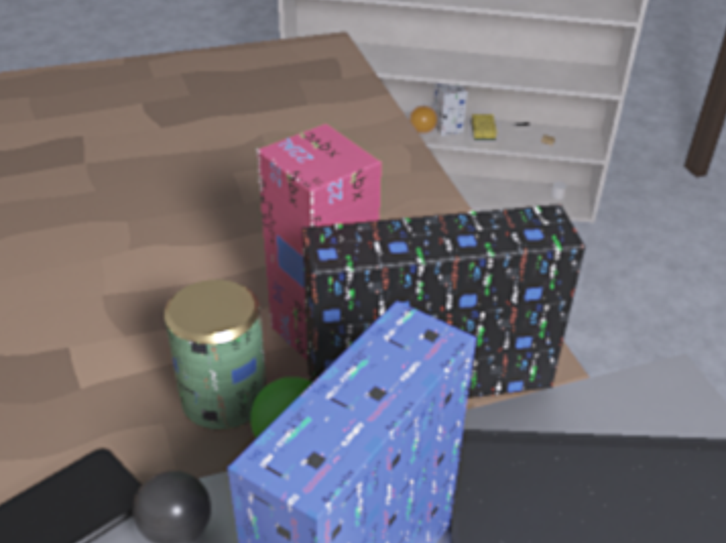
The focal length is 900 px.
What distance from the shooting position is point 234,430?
2.492ft

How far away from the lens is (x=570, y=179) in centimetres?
268.1

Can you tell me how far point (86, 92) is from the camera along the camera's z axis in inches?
46.92

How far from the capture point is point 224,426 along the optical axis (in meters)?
0.751

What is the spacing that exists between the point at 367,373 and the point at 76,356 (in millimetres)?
395

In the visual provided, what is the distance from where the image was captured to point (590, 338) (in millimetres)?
2194

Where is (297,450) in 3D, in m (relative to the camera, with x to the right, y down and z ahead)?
(-0.035, 0.097, 0.483)

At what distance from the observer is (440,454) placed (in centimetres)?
58.9

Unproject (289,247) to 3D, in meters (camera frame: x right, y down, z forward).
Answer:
(-0.061, -0.020, 0.758)

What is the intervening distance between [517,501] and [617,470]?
92 millimetres

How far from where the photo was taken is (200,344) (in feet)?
2.268

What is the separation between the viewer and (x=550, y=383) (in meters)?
0.793

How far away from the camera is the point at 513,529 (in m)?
0.677

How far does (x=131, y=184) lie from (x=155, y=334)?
25.3cm

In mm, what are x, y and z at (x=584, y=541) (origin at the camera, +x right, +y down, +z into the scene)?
(170, 208, 669)
